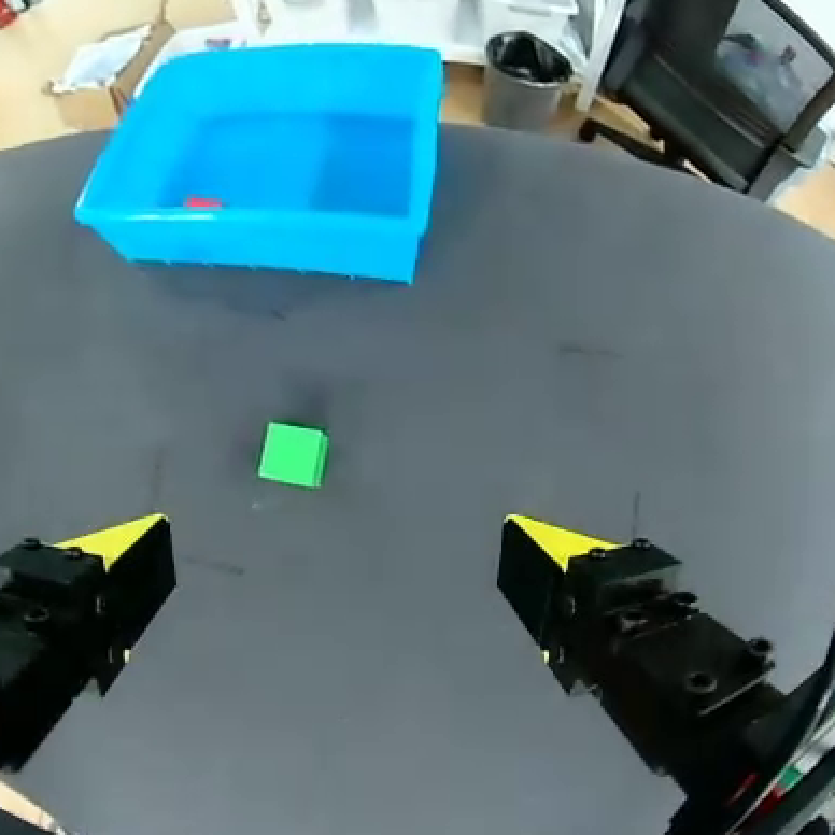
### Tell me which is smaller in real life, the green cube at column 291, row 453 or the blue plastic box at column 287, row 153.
green cube

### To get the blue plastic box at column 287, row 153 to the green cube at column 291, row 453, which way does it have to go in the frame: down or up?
down

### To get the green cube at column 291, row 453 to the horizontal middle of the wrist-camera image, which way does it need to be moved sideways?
right

